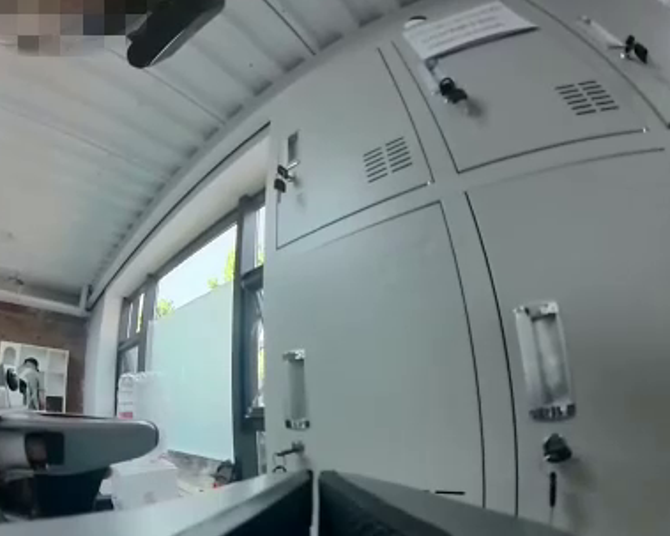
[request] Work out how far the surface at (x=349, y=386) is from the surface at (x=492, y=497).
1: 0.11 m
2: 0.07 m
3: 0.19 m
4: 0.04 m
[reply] 3
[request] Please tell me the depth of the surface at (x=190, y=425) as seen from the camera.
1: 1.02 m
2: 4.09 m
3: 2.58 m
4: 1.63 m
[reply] 4
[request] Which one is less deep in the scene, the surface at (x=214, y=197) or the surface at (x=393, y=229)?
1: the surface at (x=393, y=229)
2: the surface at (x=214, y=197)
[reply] 1
